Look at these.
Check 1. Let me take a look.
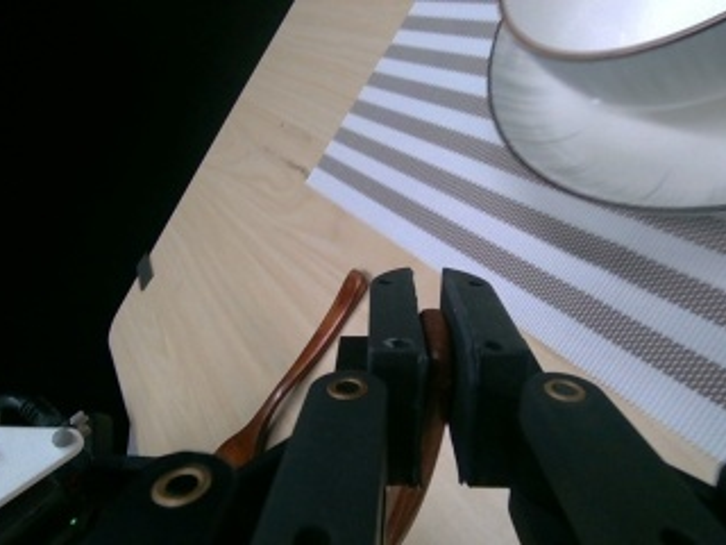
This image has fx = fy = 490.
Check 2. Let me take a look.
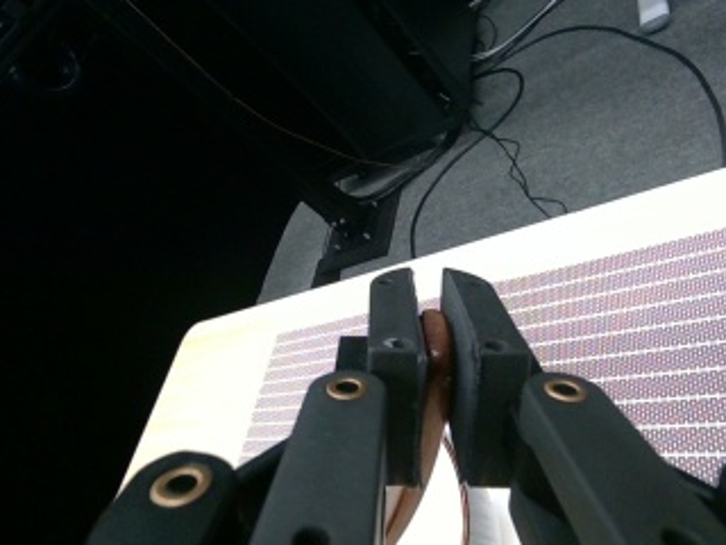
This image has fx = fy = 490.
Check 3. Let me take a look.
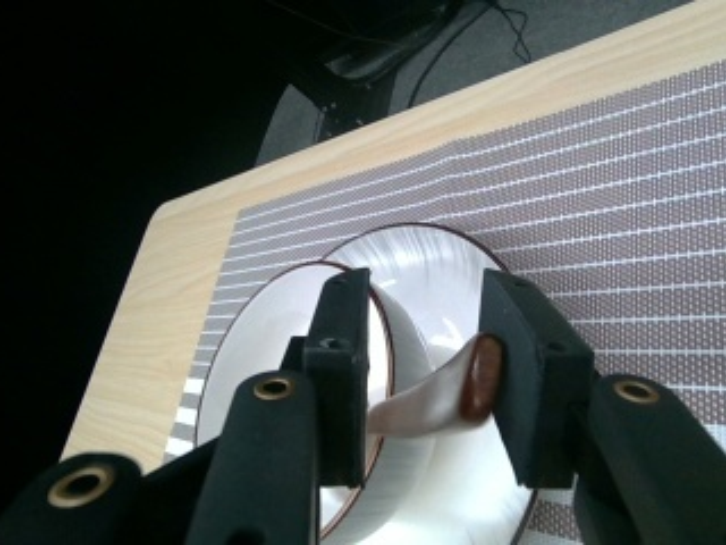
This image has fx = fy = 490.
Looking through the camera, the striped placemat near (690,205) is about 19.2 centimeters away.
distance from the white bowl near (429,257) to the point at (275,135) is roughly 137.9 centimeters
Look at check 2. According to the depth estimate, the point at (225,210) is 146.8 centimeters from the camera.
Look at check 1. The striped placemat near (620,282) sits 18.5 centimeters from the camera.
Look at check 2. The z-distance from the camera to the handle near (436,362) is 8.9 centimeters.
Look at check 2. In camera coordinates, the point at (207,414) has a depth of 48.6 centimeters.
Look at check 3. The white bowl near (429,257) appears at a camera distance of 24.8 centimeters.
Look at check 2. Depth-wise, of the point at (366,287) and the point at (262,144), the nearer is the point at (366,287).
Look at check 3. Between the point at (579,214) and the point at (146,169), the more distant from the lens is the point at (146,169).
